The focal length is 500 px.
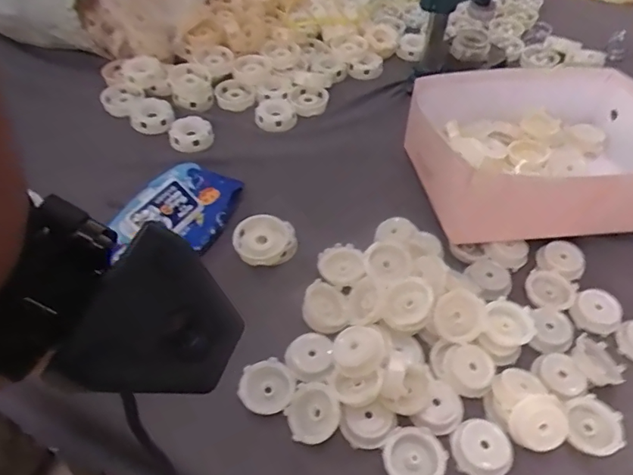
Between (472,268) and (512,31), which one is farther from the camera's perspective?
(512,31)

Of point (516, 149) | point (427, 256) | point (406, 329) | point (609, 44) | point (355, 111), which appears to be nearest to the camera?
point (406, 329)

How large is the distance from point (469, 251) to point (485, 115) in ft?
0.808

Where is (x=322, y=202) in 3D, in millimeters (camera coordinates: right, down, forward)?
(10, -52, 741)

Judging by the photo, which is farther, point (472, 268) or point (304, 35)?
point (304, 35)

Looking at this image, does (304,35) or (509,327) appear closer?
(509,327)

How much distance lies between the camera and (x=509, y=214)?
1.870 feet

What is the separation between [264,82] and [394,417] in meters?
0.563

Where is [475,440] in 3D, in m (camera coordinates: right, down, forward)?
(0.147, 0.188, 0.461)

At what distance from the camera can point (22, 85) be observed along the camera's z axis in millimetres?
739

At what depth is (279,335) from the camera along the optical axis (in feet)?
2.031

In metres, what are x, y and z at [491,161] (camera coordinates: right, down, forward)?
(0.238, -0.103, 0.677)

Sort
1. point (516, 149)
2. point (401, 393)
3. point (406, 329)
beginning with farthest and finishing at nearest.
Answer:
point (516, 149), point (406, 329), point (401, 393)

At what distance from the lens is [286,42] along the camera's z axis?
0.845m

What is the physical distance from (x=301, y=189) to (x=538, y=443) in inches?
17.45

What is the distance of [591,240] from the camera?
0.616 m

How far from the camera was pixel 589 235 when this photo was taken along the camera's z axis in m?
0.611

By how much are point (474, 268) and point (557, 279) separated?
0.316ft

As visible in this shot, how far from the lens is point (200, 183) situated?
0.651 m

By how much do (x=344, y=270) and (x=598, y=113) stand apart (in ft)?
1.522

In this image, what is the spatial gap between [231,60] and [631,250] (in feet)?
2.101

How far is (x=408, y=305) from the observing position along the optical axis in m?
0.522

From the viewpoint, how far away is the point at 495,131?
0.698 m
